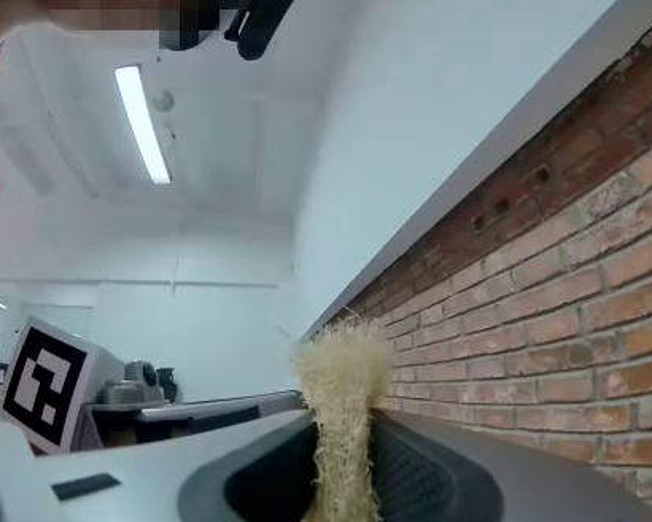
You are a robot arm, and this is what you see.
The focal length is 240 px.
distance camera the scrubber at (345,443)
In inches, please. I'd estimate 3.3 in.
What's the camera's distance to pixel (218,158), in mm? Maybe 2542 mm.
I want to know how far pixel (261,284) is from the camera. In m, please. Approximately 2.905 m.
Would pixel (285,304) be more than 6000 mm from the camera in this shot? No
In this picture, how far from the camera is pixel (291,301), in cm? 292.2 cm.
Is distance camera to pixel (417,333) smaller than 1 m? Yes
